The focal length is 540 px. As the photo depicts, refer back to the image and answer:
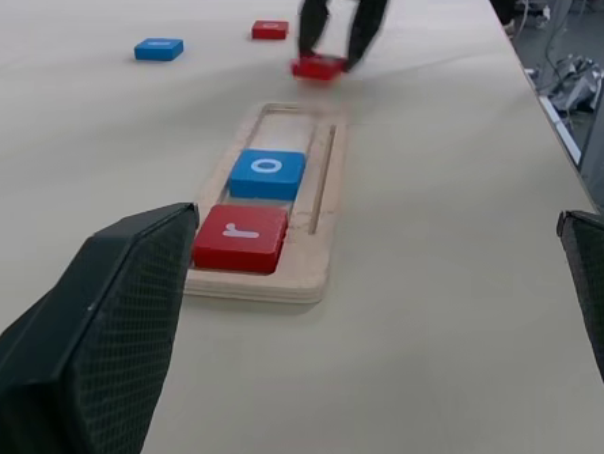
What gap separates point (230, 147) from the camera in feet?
0.876

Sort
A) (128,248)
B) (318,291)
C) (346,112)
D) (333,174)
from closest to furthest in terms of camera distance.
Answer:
(128,248), (318,291), (333,174), (346,112)

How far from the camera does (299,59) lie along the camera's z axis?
0.366m

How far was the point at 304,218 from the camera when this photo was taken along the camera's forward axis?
0.209m

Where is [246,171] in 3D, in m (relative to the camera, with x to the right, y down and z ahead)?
(-0.024, -0.024, 0.232)

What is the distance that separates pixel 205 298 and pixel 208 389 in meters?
0.046

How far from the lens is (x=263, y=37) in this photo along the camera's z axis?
450 millimetres

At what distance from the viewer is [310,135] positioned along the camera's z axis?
0.282 metres

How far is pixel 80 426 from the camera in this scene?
0.062 m

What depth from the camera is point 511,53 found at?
424 mm

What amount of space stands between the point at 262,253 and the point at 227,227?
2.1 cm

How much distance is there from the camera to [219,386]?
5.64 inches

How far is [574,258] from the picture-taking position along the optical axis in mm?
93

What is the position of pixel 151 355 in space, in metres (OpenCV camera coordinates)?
(-0.021, 0.018, 0.079)

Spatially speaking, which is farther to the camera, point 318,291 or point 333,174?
point 333,174

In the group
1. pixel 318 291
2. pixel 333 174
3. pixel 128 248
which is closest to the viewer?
pixel 128 248

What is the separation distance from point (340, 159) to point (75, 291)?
194 mm

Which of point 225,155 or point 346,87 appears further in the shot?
point 346,87

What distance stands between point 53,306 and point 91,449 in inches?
0.67

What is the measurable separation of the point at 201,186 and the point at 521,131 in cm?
18.6

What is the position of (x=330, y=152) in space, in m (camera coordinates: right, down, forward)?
(0.014, -0.036, 0.259)

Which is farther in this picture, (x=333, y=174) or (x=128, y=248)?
(x=333, y=174)
